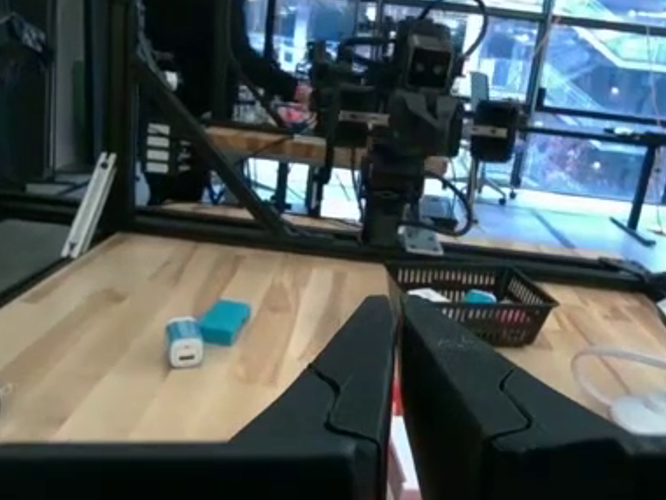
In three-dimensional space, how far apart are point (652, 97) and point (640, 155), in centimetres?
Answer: 44.6 centimetres
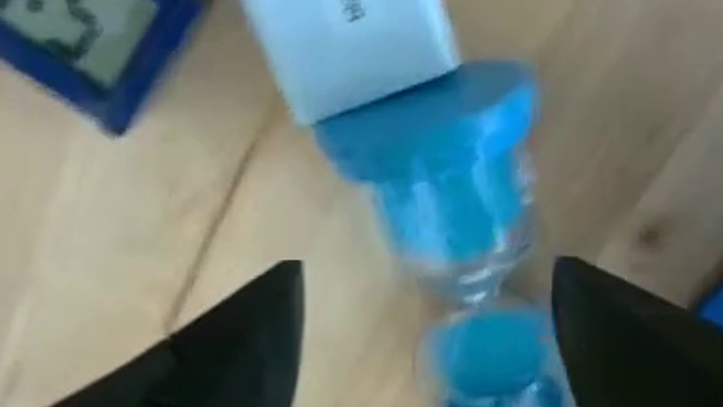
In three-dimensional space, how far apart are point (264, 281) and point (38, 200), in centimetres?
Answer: 9.1 centimetres
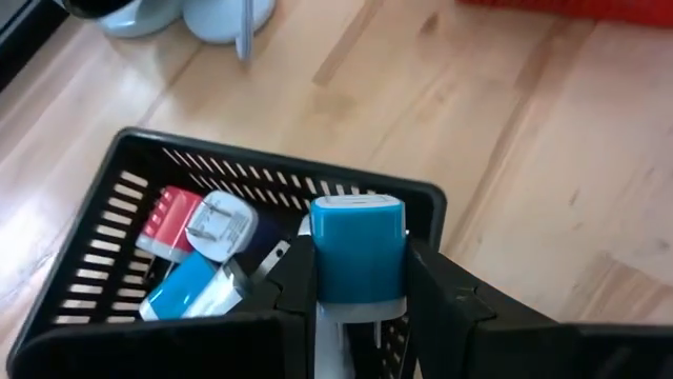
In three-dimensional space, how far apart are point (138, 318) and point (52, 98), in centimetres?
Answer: 19.4 centimetres
